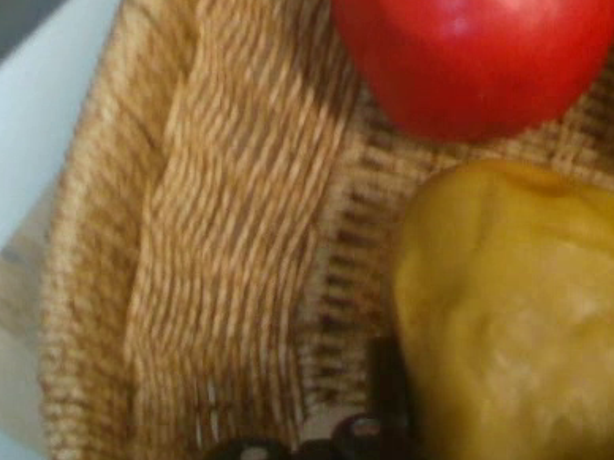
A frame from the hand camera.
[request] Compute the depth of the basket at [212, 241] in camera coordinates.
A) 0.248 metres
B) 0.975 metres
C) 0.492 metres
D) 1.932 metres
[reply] A
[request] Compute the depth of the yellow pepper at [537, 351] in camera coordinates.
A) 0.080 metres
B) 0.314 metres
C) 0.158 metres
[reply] C
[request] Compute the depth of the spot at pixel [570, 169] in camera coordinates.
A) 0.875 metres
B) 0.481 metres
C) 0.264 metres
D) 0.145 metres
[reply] C
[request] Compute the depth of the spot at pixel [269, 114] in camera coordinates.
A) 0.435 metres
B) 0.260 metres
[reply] B
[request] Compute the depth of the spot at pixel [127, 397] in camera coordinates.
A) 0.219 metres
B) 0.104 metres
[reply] A
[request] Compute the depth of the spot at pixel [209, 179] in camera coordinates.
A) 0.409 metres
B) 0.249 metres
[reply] B
